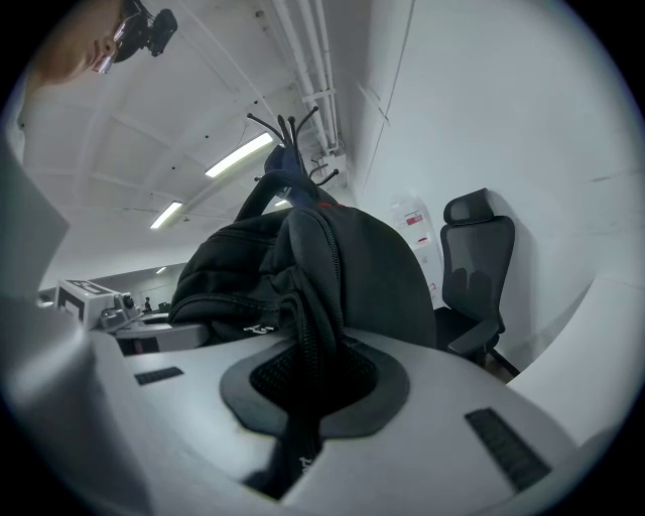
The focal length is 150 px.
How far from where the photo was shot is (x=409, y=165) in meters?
1.177

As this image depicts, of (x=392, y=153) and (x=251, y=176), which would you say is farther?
(x=251, y=176)

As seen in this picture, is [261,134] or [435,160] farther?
[261,134]

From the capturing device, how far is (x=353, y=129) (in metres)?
2.145

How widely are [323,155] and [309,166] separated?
0.615m

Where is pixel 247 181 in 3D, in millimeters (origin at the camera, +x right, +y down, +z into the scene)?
(-1961, -1883, 3489)

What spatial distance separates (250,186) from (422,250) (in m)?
4.244

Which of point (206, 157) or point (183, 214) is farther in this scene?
point (183, 214)

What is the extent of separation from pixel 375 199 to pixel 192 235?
17.954 ft

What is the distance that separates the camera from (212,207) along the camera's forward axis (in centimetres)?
385.3

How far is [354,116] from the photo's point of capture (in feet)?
5.922

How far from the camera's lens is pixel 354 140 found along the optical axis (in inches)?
94.02

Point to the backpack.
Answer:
[292, 273]

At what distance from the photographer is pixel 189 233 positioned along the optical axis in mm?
4010

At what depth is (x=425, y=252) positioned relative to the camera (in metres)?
1.233

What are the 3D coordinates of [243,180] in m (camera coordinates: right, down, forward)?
(-2.020, -1.868, 3.381)

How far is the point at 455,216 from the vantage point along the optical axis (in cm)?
73.2

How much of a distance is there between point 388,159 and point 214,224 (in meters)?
5.512
